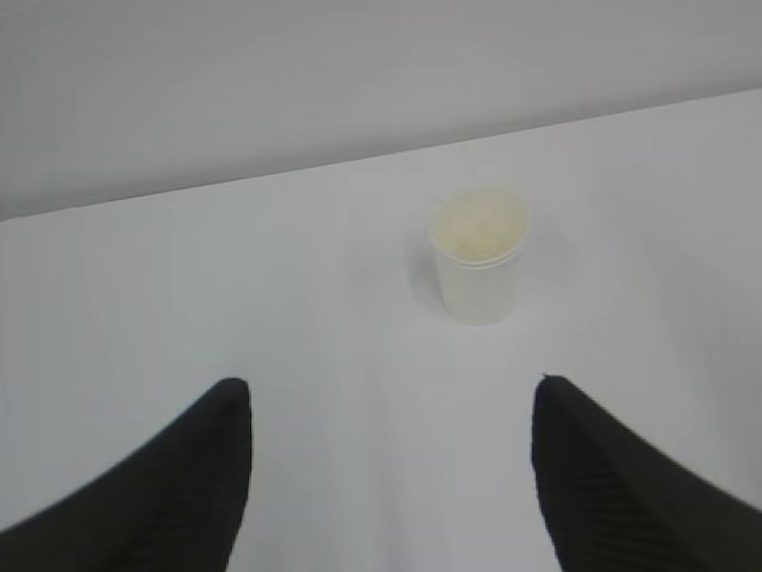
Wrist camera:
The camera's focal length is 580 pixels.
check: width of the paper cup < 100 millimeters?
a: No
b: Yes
b
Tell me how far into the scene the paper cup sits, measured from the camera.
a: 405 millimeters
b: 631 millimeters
a
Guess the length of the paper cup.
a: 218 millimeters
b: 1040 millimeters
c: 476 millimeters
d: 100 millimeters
d
